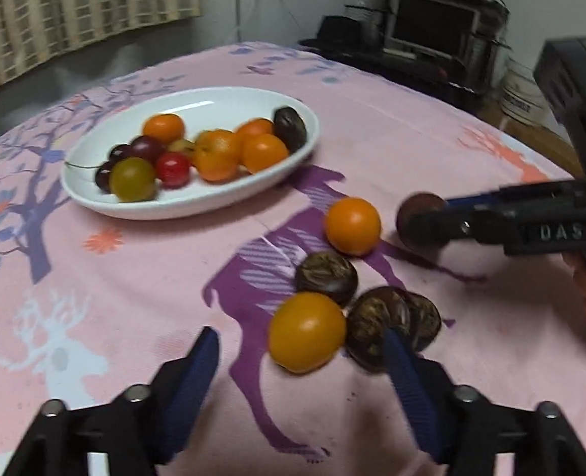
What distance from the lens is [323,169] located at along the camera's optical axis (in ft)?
0.907

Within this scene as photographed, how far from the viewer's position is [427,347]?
0.518ft

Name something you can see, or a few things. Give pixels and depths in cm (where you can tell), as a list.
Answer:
- tabletop (406, 115): 37.9 cm
- white plate (111, 201)

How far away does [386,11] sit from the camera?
1213 mm

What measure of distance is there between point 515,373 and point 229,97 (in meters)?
0.405

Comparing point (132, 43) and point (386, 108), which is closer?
point (386, 108)

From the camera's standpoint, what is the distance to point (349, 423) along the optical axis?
0.418 feet

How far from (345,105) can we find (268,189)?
0.215 metres

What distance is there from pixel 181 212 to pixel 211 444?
0.477ft

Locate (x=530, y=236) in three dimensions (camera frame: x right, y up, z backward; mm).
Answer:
(100, 2, -103)

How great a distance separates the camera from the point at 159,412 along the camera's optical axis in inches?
2.57

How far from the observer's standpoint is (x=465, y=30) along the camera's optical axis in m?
0.995

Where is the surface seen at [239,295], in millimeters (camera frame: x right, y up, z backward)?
(-32, -34, -181)

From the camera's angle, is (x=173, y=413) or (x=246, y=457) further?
(x=246, y=457)

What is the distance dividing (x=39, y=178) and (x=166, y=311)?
281 millimetres

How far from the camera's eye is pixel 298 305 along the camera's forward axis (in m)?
0.142

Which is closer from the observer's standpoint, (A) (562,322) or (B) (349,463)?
(B) (349,463)

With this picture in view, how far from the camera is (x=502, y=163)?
1.020 ft
